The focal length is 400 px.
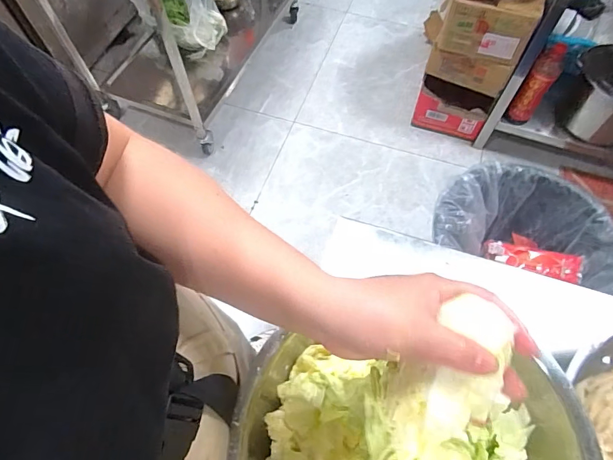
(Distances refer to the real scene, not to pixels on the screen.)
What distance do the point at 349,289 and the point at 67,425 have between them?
0.178m

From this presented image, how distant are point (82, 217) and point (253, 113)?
163.5 centimetres

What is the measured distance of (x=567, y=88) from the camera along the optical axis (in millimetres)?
1516

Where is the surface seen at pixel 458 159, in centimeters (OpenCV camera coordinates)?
(63.0, -29.0, 166.1)

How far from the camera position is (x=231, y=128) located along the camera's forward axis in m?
1.716

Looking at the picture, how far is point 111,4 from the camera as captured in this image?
5.656 ft

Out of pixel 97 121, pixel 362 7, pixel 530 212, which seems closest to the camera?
pixel 97 121

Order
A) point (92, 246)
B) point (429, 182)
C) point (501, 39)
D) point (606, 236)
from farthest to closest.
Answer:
point (429, 182) → point (501, 39) → point (606, 236) → point (92, 246)

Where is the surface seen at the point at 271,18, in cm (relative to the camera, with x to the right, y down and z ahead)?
(-17.4, -104.8, 199.7)

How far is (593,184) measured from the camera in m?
1.613

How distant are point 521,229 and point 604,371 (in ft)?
2.434

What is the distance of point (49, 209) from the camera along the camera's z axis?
18.3 centimetres

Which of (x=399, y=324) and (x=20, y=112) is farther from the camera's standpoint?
(x=399, y=324)

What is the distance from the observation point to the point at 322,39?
1965mm

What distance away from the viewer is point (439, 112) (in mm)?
1622

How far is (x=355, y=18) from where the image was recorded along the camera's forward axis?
2059 millimetres

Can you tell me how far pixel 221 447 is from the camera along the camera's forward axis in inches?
13.40

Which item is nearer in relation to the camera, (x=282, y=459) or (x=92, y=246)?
(x=92, y=246)

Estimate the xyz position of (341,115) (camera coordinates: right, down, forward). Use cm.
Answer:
(15.3, -50.0, 176.0)

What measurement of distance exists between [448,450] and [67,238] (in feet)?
0.827

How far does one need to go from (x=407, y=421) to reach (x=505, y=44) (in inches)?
52.85

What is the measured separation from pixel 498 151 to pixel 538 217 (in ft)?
2.110

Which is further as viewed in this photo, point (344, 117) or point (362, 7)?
point (362, 7)
